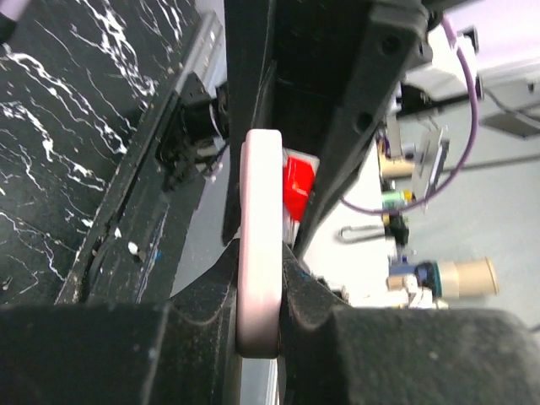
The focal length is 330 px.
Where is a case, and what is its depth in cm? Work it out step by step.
Location: (260, 219)
Endpoints: (257, 358), (263, 129)
Span in the image = √((263 − 257)² + (358 − 129)²) = 229 px
Actual span ≈ 6.9 cm
Distance from the camera = focal length × actual span ÷ span in the image = 330 × 6.9 ÷ 229 = 9.9 cm
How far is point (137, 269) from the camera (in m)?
0.403
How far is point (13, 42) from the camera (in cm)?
29.6
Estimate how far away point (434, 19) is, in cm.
21.4
